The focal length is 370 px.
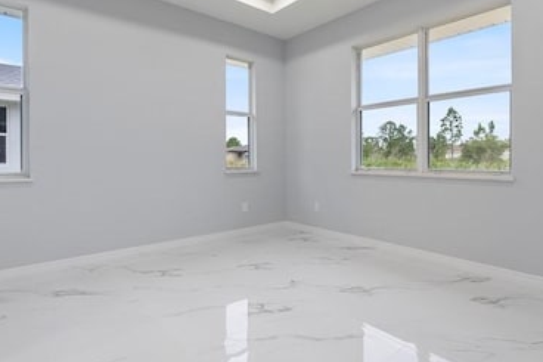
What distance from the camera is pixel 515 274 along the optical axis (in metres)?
2.66

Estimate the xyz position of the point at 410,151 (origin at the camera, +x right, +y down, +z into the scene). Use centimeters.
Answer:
(154, -32, 377)

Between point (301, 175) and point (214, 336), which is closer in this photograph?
point (214, 336)

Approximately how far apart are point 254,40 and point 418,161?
9.44 feet

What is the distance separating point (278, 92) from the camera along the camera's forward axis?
5377 millimetres

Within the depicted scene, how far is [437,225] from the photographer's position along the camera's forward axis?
131 inches

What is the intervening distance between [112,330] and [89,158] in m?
2.12

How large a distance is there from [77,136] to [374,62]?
3200mm

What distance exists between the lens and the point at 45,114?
3.82 metres

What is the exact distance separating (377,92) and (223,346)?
3219mm

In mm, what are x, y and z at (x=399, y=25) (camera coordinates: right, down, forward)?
(1387, -1677, 3663)

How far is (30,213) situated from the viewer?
12.5 ft

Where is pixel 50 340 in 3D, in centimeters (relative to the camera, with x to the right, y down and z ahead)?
(-114, 86, 237)

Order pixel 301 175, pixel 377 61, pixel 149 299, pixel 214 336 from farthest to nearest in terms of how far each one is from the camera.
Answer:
1. pixel 301 175
2. pixel 377 61
3. pixel 149 299
4. pixel 214 336

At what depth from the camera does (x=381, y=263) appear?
344cm

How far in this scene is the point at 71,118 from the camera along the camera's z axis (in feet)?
13.0

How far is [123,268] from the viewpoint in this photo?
3.81 m

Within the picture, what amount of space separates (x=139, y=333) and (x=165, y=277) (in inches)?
42.6

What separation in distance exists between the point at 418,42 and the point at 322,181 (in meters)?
2.13

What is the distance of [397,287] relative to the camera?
9.12ft

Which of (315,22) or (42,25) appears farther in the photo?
(315,22)

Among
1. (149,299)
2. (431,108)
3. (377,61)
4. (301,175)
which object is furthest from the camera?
(301,175)
